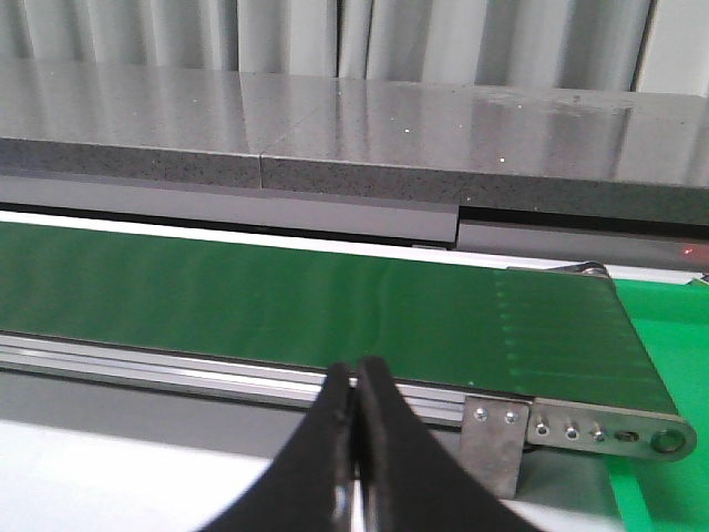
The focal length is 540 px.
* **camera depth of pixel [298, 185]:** 61.1 centimetres.
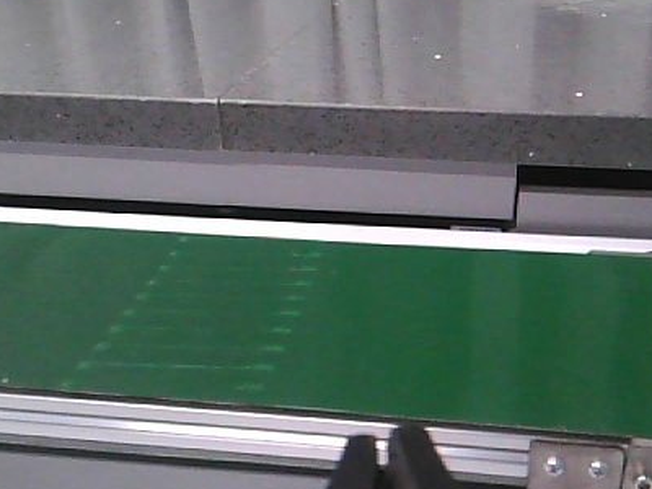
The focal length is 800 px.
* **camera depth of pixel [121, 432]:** 32.5 centimetres.
